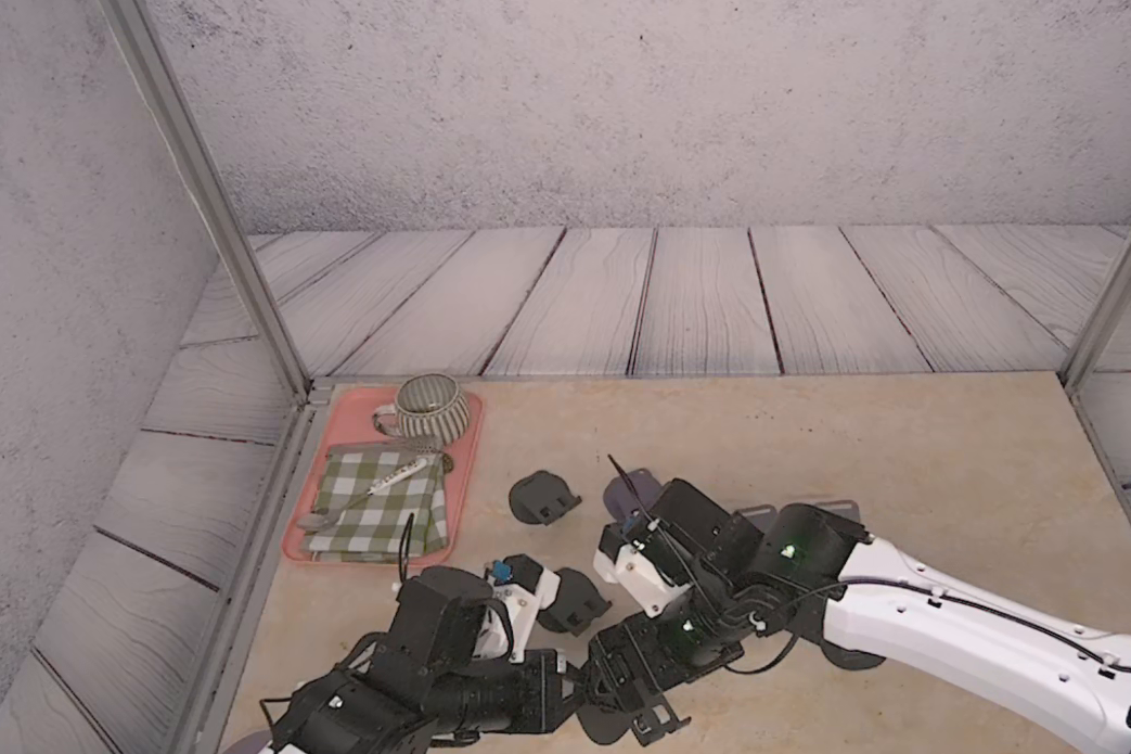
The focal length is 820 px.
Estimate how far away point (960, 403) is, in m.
1.22
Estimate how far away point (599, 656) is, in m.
0.65
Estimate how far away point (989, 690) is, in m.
0.49
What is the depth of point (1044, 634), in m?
0.47
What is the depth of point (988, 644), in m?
0.48
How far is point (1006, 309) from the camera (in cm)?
118.0
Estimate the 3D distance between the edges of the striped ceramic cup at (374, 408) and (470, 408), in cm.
13.0
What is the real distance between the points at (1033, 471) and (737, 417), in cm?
41.1
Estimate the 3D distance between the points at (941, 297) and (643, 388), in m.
0.45
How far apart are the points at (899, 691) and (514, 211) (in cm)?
75.3
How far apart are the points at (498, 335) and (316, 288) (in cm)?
26.0
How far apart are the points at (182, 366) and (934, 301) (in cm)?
99.3
